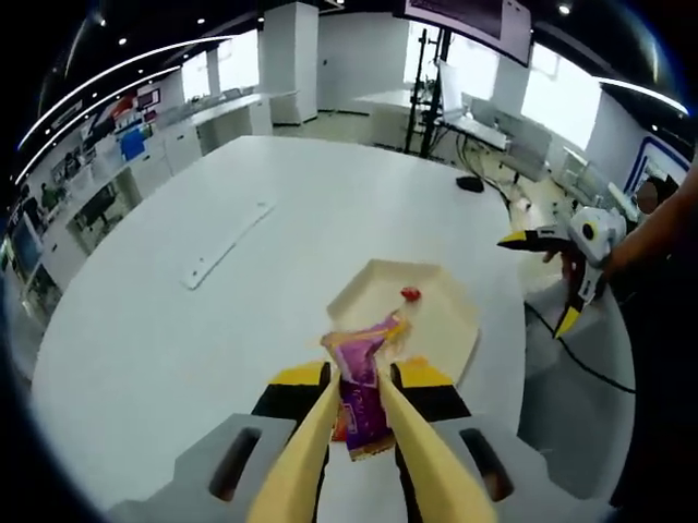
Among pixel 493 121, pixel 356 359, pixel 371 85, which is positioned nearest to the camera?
pixel 356 359

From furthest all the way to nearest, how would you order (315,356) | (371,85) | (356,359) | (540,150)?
(371,85), (540,150), (315,356), (356,359)

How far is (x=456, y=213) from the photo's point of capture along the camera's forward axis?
1.727 feet

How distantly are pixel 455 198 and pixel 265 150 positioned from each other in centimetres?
70.3

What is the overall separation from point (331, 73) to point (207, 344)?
201.86 inches

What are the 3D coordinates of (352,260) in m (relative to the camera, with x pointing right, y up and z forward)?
(-0.010, 0.005, 0.405)

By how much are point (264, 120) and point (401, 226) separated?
9.749ft

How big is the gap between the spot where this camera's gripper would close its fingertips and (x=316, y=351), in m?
0.189

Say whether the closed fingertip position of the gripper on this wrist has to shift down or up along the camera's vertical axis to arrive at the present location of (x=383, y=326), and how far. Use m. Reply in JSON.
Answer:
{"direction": "down", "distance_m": 0.031}

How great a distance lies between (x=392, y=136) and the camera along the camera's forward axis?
6.658 feet

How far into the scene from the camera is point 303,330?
1.024 ft

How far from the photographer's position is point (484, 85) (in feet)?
9.005

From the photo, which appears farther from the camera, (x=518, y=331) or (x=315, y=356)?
(x=518, y=331)

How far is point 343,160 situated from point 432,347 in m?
0.620

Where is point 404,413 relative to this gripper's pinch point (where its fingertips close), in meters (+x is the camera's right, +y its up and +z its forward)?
(0.018, 0.001, -0.061)

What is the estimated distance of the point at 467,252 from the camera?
434 millimetres

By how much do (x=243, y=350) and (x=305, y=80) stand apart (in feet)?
14.668

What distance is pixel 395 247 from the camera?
432 mm

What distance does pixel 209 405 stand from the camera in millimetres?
219

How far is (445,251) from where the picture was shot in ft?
1.419

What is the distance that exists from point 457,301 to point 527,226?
2222 millimetres

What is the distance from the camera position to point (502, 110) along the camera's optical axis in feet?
9.584

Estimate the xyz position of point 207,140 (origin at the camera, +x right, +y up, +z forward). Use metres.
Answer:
(-2.199, 1.811, 2.474)

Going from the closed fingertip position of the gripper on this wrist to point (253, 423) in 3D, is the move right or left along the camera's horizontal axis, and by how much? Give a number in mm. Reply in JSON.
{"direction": "left", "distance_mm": 31}

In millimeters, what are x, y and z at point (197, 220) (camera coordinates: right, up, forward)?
(-405, 109, 473)

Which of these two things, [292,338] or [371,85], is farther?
[371,85]

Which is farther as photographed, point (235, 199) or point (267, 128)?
point (267, 128)
